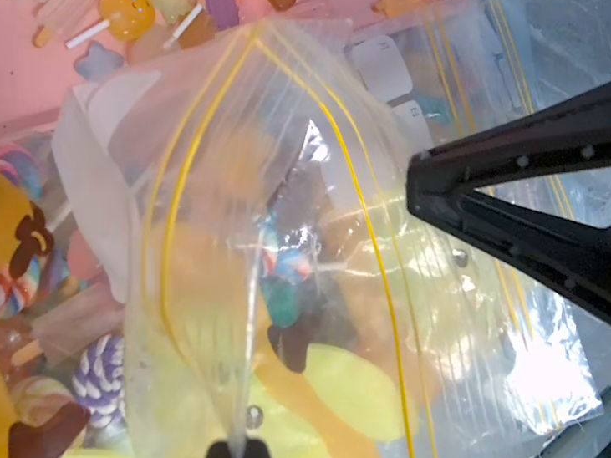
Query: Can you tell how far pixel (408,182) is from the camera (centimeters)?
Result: 17.3
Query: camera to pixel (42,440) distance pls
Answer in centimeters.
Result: 15.5
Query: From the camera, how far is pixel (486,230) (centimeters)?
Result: 17.1
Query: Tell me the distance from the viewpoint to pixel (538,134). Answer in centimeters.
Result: 15.5
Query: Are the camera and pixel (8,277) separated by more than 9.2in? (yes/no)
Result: No.
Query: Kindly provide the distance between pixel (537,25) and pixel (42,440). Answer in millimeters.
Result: 372
